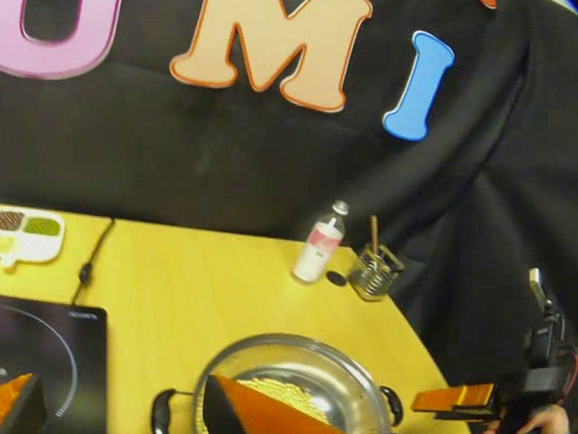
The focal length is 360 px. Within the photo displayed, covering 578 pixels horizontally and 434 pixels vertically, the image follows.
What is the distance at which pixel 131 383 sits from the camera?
349mm

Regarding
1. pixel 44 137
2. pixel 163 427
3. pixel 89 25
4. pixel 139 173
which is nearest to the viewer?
pixel 163 427

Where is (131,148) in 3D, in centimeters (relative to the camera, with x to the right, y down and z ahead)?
(-27.1, -14.3, 56.7)

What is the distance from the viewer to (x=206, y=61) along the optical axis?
524 millimetres

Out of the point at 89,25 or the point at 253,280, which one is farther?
the point at 253,280

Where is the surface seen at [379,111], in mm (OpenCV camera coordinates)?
(213, -242, 713)

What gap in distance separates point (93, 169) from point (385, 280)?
651 mm

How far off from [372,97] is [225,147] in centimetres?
33.6

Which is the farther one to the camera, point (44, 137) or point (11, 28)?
point (44, 137)

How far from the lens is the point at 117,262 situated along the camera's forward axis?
0.534 meters

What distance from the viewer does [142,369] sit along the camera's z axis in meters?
0.376

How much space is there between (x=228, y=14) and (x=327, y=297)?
612 millimetres

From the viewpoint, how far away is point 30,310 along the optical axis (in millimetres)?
312

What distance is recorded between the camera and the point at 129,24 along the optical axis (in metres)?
0.445

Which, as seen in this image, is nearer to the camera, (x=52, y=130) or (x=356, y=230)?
(x=52, y=130)

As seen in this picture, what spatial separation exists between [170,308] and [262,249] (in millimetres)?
310

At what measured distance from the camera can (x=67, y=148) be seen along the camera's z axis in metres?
0.514

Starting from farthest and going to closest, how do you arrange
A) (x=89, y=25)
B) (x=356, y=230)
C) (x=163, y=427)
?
1. (x=356, y=230)
2. (x=89, y=25)
3. (x=163, y=427)

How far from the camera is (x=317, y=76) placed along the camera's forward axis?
0.610 m

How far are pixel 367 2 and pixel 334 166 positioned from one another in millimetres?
399

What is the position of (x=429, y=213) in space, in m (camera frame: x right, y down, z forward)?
(0.424, -0.015, 0.973)

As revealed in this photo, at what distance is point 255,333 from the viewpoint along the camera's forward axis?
531mm

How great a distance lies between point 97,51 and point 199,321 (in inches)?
20.27
